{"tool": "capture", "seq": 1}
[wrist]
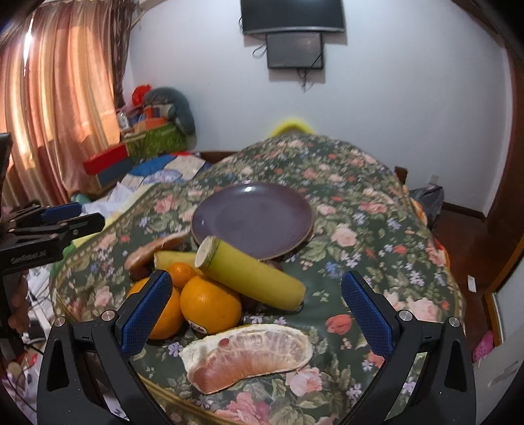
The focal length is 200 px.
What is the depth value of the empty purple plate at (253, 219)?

33.4 centimetres

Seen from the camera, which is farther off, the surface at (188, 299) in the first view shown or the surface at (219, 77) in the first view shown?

the surface at (219, 77) in the first view shown

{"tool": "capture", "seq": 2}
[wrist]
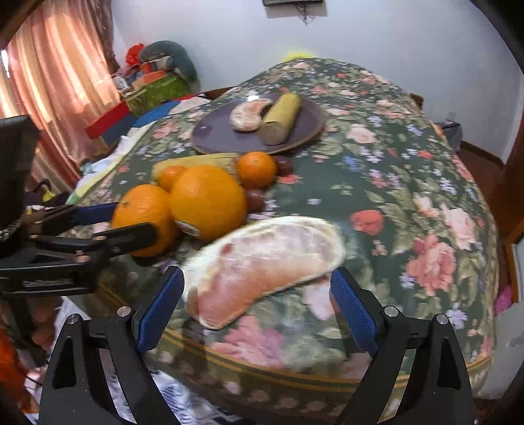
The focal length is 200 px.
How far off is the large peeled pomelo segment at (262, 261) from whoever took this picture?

12.6 centimetres

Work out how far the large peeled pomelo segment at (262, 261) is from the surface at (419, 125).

34.0 centimetres

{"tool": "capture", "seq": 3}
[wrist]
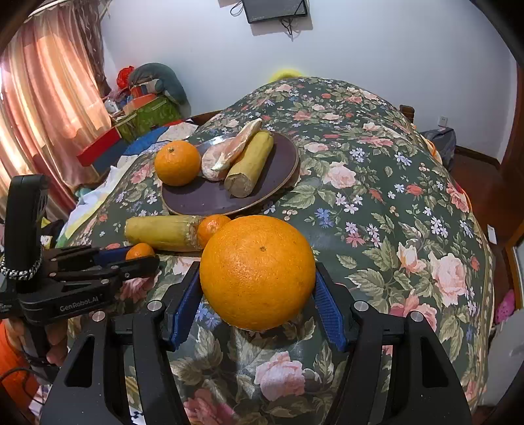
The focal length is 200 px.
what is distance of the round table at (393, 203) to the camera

19.6 centimetres

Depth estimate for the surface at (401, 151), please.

23.4 centimetres

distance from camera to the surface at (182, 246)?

18.2 centimetres

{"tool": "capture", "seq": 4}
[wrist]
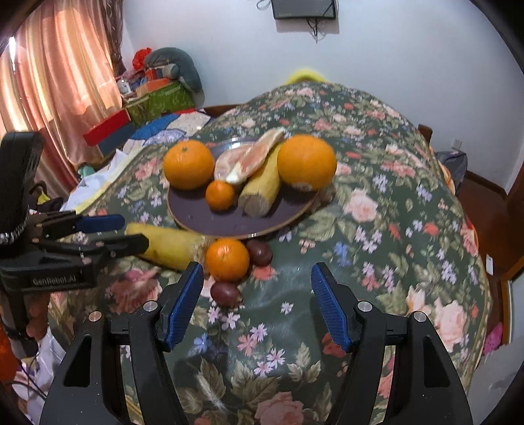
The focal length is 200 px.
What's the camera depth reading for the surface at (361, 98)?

46.0 centimetres

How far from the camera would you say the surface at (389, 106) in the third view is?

41.5 centimetres

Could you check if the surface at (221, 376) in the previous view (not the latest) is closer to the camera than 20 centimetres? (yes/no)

yes

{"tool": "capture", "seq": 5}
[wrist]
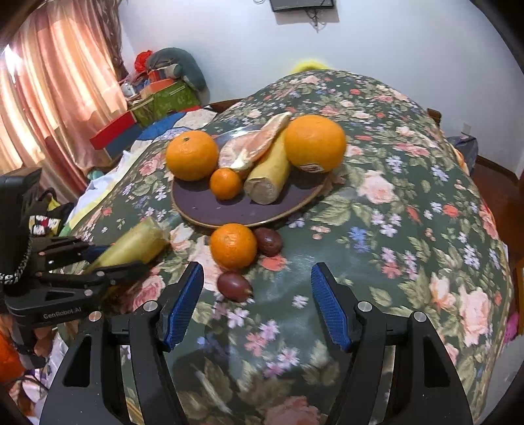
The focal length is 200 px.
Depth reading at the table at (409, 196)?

16.9 centimetres

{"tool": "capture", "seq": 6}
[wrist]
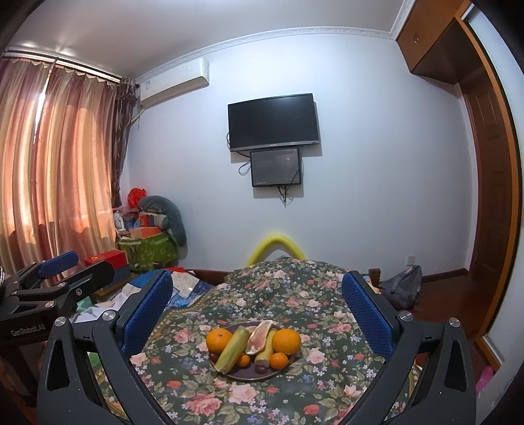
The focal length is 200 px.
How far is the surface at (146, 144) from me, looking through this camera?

189.5 centimetres

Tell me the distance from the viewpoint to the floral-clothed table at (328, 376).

29.2 centimetres

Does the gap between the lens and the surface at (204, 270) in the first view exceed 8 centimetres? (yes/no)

yes

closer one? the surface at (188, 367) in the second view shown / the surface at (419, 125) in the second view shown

the surface at (188, 367) in the second view shown

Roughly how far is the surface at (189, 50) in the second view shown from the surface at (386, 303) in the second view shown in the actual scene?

193.7 centimetres

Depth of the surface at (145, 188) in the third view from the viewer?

29.7 centimetres

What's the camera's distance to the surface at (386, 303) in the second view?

11.2 centimetres

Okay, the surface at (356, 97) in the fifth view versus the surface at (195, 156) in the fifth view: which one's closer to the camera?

the surface at (195, 156) in the fifth view

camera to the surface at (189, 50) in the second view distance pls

120.8 centimetres

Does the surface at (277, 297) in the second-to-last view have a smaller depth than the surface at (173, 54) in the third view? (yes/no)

yes

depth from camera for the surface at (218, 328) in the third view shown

13.3 centimetres

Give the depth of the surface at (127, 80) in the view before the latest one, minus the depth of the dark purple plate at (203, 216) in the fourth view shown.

105.0 centimetres

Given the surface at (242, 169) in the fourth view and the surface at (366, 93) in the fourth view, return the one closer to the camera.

the surface at (242, 169) in the fourth view

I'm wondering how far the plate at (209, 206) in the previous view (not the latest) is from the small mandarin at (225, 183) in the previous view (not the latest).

3.2 centimetres

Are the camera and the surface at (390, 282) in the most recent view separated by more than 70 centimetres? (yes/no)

yes

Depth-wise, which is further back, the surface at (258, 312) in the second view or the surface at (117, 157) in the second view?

the surface at (117, 157) in the second view

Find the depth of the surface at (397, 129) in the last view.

128.3 centimetres

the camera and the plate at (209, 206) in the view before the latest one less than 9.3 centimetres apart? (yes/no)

no

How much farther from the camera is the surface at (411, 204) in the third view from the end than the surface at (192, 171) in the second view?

5.4 centimetres

